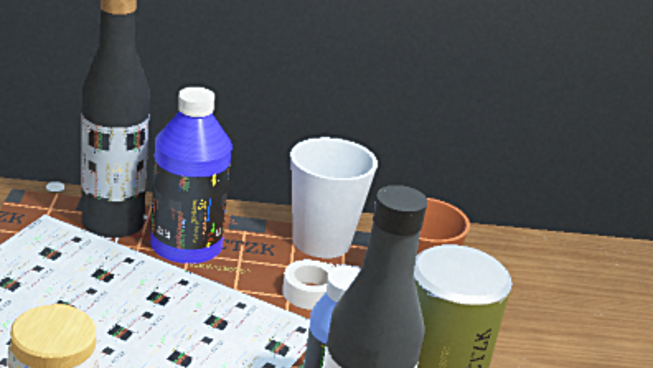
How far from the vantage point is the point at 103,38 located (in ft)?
2.970

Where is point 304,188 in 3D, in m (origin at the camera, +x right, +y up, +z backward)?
(-0.020, -0.005, -0.964)

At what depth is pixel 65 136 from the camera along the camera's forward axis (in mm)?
1402

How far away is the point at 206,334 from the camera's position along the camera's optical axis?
87.9cm

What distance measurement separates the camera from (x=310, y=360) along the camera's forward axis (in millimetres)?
798

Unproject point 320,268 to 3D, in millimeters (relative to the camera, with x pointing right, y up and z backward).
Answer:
(-5, -74, -953)

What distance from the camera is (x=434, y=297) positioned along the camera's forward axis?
2.585 ft

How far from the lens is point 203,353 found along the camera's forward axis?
85.6 centimetres

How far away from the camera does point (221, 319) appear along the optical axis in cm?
89.9

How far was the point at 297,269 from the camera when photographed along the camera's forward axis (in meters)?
0.948

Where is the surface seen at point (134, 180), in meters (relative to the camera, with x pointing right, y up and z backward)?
(-0.174, 0.003, -0.963)

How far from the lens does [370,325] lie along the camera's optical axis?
66.6 cm
